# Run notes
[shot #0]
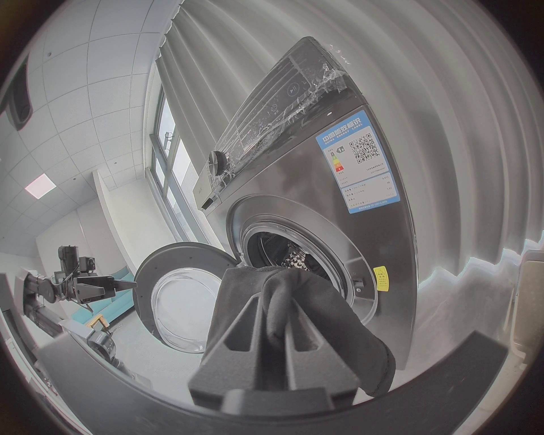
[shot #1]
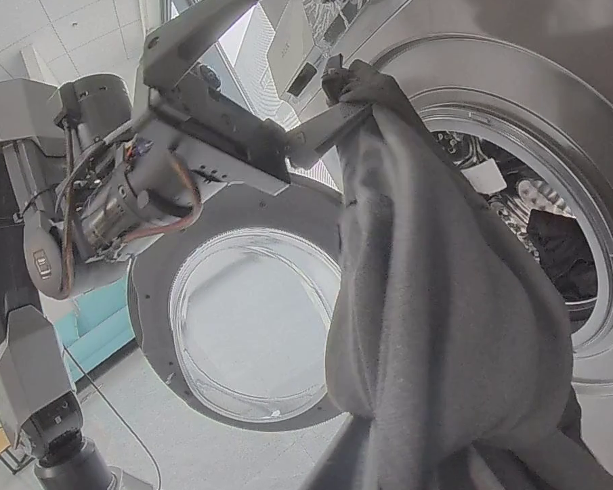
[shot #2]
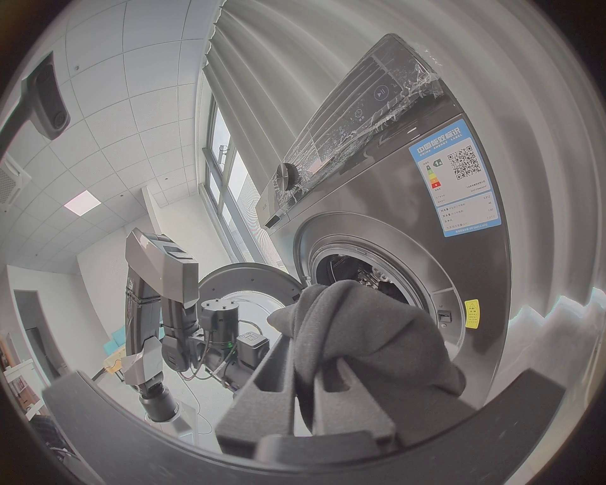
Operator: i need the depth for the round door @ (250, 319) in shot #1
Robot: approx. 22.0 in
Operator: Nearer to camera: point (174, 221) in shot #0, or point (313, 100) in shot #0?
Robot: point (313, 100) in shot #0
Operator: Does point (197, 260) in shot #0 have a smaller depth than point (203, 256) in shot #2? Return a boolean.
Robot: true
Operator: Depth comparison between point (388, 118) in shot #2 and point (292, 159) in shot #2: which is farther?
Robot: point (292, 159) in shot #2
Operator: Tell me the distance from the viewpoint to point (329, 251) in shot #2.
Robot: approx. 13.8 in
